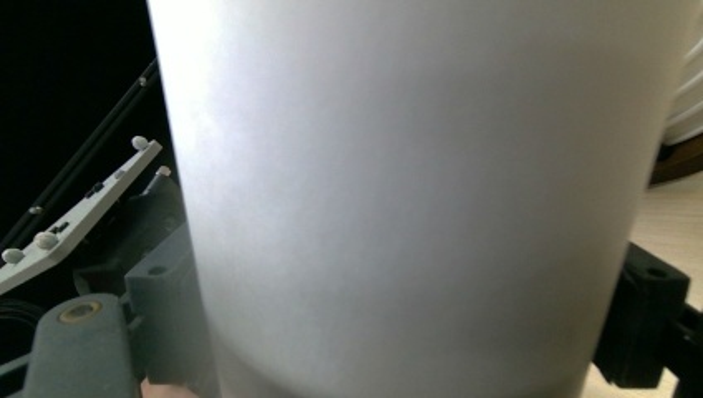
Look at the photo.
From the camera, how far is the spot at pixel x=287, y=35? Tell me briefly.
Somewhere near 1.6 inches.
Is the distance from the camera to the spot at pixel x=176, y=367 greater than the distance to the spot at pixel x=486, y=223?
yes
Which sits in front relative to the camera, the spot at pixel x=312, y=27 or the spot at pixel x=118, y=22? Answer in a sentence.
It looks like the spot at pixel x=312, y=27 is nearer.
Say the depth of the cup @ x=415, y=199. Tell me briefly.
Roughly 1.7 inches.
